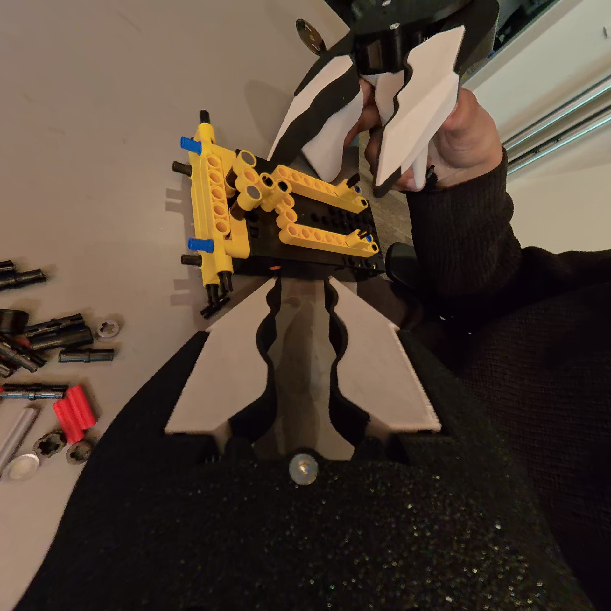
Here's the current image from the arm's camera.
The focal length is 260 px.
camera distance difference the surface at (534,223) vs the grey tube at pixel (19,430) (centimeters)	192.8
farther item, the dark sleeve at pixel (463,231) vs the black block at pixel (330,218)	dark sleeve
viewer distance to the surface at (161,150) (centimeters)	13.6
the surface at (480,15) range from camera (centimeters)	12.9
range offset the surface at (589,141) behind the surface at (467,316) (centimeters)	153.6
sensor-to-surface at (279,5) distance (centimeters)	22.2
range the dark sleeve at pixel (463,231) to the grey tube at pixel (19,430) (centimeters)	33.8
